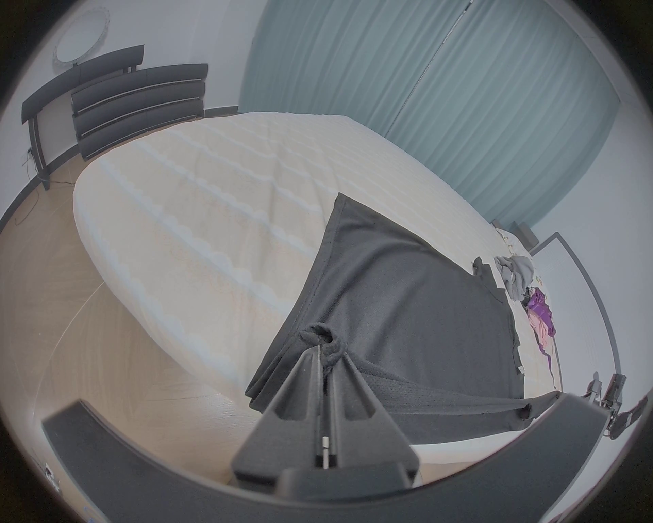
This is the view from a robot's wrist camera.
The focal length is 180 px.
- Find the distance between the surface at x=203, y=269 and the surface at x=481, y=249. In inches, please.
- 33.0 inches
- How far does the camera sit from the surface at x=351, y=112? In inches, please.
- 48.8 inches
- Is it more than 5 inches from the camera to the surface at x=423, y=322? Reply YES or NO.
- YES
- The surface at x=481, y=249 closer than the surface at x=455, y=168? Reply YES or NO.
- YES
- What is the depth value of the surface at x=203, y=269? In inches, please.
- 6.0 inches
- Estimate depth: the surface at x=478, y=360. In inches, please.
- 8.6 inches
